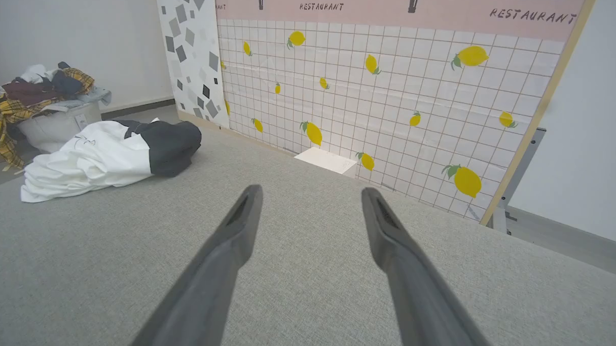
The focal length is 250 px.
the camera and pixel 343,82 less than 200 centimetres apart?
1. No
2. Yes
2. Yes
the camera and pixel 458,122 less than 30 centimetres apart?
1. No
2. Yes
1. No
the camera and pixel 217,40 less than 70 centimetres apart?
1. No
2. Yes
1. No
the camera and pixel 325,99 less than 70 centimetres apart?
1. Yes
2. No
2. No
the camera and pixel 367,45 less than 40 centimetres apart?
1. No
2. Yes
1. No
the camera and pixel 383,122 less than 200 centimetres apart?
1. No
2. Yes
2. Yes
